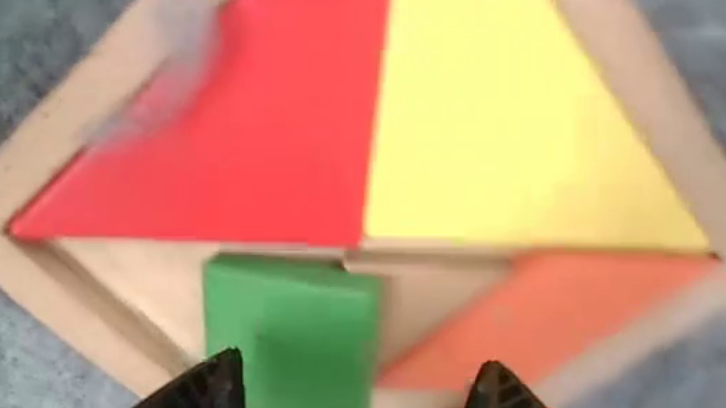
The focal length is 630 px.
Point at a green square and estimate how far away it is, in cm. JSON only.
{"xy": [289, 340], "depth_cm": 12.8}
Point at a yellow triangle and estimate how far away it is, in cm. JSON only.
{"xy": [509, 120], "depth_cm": 11.3}
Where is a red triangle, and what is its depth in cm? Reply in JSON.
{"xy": [244, 120], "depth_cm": 11.2}
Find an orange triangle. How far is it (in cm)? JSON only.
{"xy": [537, 316], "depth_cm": 13.1}
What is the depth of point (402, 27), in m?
0.105
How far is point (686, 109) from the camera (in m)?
0.113
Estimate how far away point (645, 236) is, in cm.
12.3
